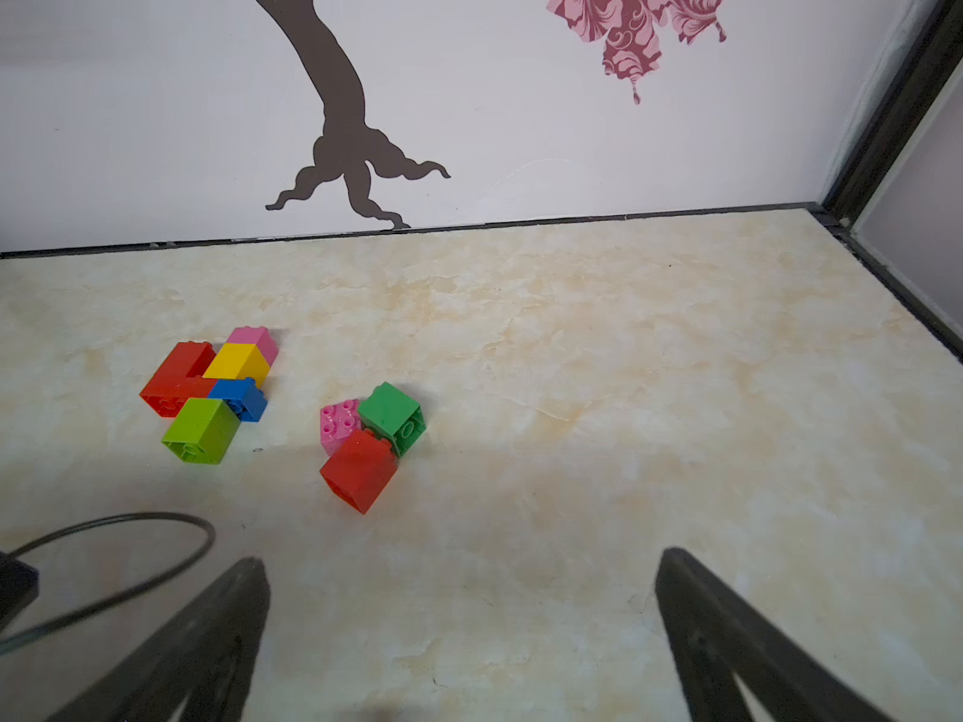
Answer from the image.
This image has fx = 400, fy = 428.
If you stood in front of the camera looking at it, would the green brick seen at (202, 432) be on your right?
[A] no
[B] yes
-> B
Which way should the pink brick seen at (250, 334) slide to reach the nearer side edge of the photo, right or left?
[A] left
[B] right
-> A
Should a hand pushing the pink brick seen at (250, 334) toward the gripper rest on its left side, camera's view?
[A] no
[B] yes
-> B
